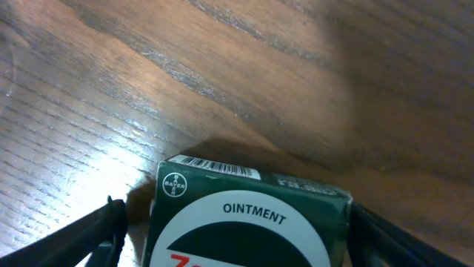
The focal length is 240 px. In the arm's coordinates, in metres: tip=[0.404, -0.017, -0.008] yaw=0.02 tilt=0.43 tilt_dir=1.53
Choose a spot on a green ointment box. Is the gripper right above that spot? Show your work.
Green ointment box: at (239, 216)
Spot straight below the gripper: (234, 220)
Offset right in the image ≈ 0.001 m
Offset up in the image ≈ 0.009 m
Image right, in the arm's axes = (cos(yaw), sin(yaw)) = (cos(0.02), sin(0.02)) = (1.000, 0.020)
Image up, in the arm's axes = (-sin(yaw), cos(yaw)) = (-0.020, 1.000)
Move = offset right * image right + offset up * image up = 0.001 * (1.000, 0.020) + 0.009 * (-0.020, 1.000) = (0.001, 0.009) m
Target = tip + move = (0.404, -0.017) + (0.001, 0.009) = (0.405, -0.008) m
Distance to move = sqrt(0.001^2 + 0.009^2) = 0.009 m
Lined up (within 0.02 m)? 0.009 < 0.02, so yes
